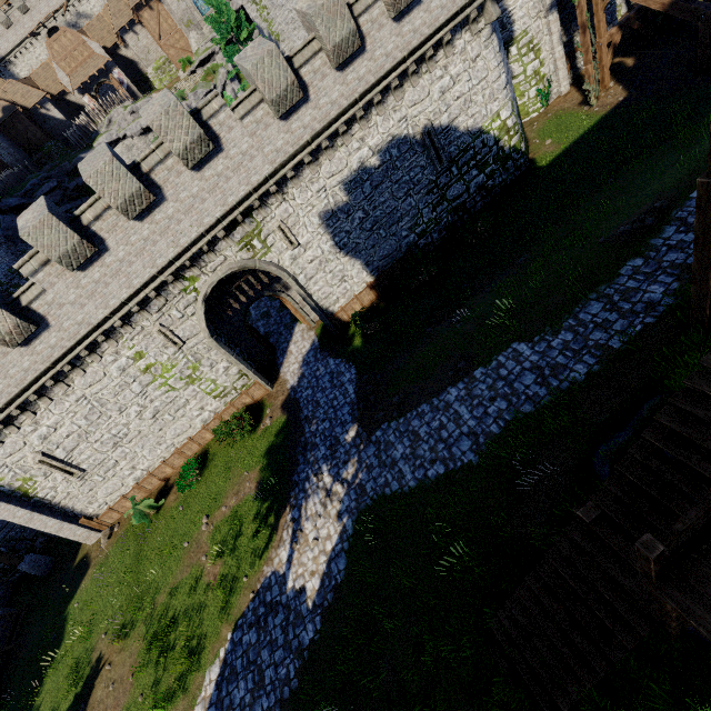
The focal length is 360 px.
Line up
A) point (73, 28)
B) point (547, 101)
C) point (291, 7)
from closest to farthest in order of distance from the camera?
point (547, 101)
point (291, 7)
point (73, 28)

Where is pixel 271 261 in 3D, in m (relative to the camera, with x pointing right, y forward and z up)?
(-4.07, 17.23, 4.55)

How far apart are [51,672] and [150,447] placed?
9.89 m

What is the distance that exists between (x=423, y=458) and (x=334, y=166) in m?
13.4

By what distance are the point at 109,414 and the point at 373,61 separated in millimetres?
20113

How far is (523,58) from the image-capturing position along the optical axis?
21.6m

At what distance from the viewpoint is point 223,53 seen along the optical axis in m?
28.9

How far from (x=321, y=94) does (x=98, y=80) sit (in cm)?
4904

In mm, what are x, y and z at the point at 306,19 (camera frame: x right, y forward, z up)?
(-1847, 13281, 12555)

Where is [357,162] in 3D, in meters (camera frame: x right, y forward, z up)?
(0.08, 16.69, 9.05)

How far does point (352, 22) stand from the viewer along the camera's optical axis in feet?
43.8

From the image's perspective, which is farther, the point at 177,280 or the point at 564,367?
the point at 177,280

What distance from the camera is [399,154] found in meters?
17.3

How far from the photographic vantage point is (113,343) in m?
16.1

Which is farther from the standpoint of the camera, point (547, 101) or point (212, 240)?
point (547, 101)

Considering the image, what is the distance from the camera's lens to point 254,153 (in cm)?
1450

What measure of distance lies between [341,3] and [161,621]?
24637 millimetres

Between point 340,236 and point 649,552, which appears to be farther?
point 340,236

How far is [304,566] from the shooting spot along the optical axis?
12.4 meters

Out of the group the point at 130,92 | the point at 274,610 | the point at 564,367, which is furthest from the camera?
the point at 130,92

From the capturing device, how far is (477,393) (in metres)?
11.9

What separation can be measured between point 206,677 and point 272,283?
1707 cm

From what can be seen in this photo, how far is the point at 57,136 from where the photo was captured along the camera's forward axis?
45.3m
